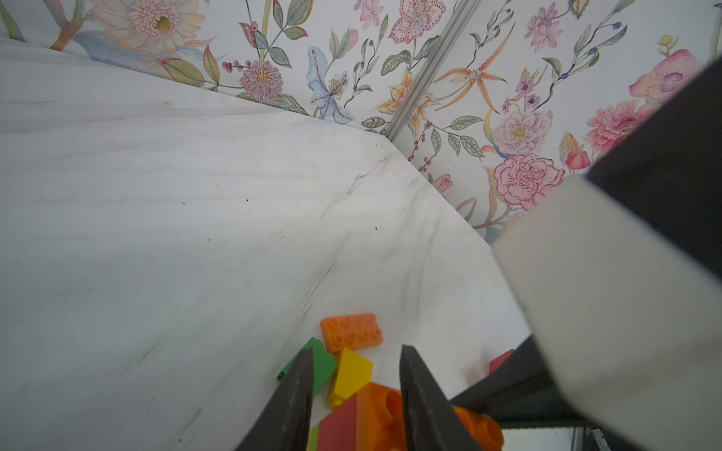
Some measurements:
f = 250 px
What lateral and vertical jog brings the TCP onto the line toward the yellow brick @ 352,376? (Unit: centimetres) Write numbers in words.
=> left by zero centimetres and down by twelve centimetres
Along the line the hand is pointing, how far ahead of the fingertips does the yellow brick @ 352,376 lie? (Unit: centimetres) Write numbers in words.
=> seven centimetres
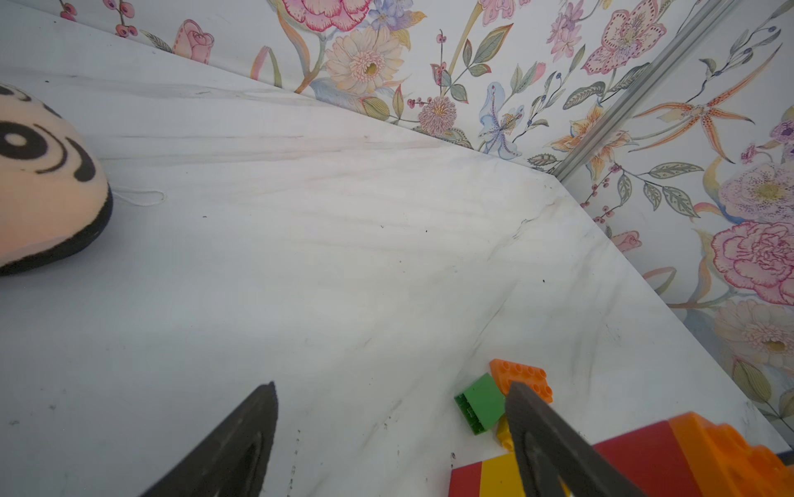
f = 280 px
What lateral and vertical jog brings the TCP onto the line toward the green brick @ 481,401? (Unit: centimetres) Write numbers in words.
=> right by eight centimetres and down by thirteen centimetres
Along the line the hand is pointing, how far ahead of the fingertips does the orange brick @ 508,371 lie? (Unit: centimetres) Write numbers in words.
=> thirteen centimetres
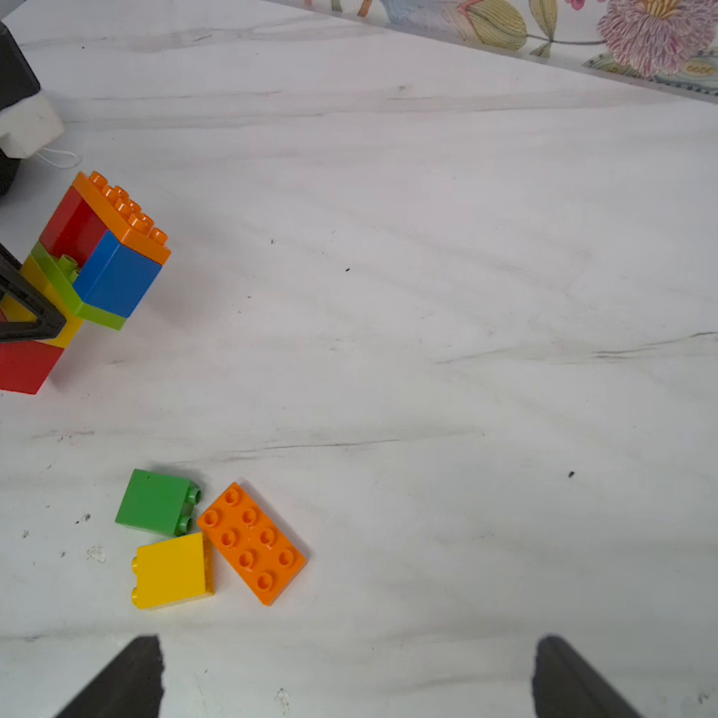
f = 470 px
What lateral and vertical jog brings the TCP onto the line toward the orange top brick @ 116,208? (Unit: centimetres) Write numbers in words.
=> left by thirteen centimetres and up by six centimetres
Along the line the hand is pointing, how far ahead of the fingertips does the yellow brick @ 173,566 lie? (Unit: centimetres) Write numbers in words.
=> fourteen centimetres
